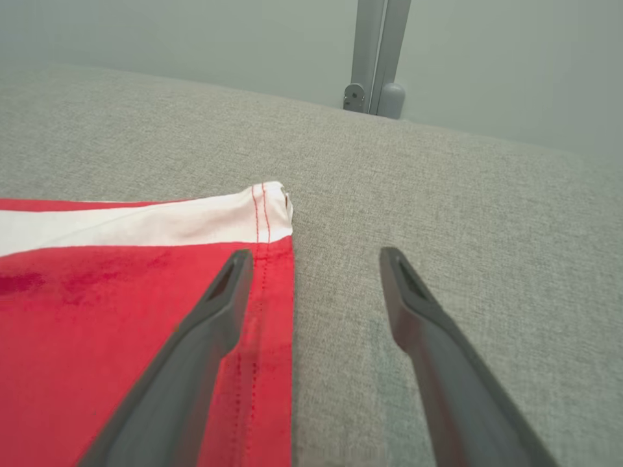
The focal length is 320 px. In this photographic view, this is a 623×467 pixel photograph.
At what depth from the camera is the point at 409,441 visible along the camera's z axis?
117 millimetres

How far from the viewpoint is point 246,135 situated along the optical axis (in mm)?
233

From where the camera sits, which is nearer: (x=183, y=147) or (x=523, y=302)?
(x=523, y=302)

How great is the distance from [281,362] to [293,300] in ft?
0.091

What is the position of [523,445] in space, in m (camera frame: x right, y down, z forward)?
(0.036, 0.036, 0.053)

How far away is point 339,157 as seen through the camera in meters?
0.221

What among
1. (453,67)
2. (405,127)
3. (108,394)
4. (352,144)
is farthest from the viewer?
(453,67)

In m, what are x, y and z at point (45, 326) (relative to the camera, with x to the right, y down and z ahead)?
(-0.109, 0.038, 0.126)

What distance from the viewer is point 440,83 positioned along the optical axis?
0.510m

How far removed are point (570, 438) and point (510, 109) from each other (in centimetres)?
52.4

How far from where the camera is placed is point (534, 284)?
6.30 inches

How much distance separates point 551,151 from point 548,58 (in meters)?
0.300

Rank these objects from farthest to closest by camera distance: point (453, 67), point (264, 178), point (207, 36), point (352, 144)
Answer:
point (207, 36), point (453, 67), point (352, 144), point (264, 178)

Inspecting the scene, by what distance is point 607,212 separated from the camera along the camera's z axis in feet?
0.645

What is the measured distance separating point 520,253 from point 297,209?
0.123 metres

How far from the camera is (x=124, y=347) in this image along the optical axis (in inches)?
4.75

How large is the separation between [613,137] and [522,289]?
0.519 m

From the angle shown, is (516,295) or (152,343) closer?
(152,343)

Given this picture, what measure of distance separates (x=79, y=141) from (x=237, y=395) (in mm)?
217

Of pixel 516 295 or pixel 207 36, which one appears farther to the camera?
pixel 207 36

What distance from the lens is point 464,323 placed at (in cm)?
14.6

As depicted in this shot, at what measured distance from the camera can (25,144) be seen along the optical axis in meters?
0.218

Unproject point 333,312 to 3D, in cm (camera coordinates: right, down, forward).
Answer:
(1.0, 3.6, 14.6)
